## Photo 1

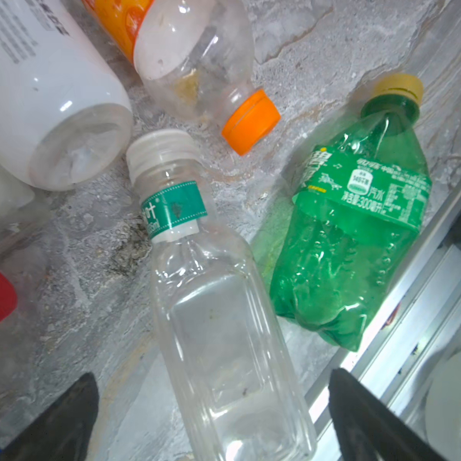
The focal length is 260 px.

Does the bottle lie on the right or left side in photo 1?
right
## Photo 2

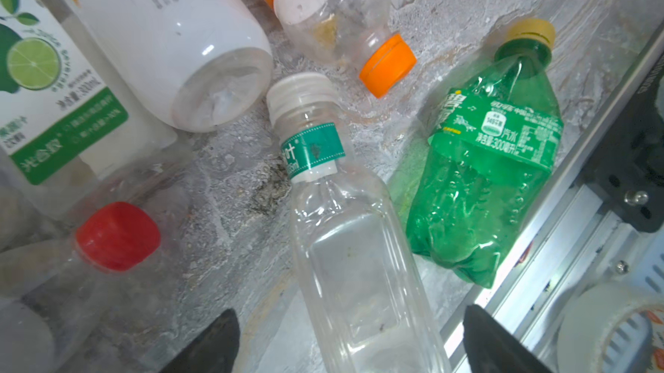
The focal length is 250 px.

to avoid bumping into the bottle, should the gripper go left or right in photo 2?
left
